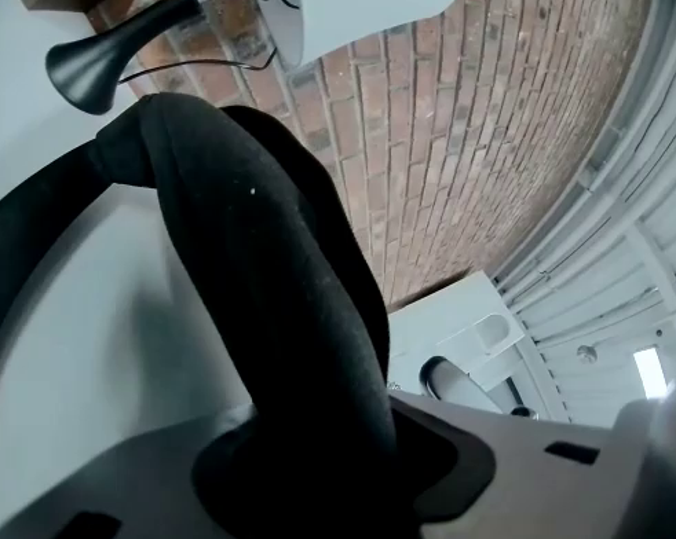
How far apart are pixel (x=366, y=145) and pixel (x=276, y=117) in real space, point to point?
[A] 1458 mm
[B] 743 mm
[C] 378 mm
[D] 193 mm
D

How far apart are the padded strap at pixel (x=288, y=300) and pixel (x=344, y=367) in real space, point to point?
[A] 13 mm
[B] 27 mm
B

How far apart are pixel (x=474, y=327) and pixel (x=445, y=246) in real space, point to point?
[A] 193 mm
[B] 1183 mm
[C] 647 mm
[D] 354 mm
C

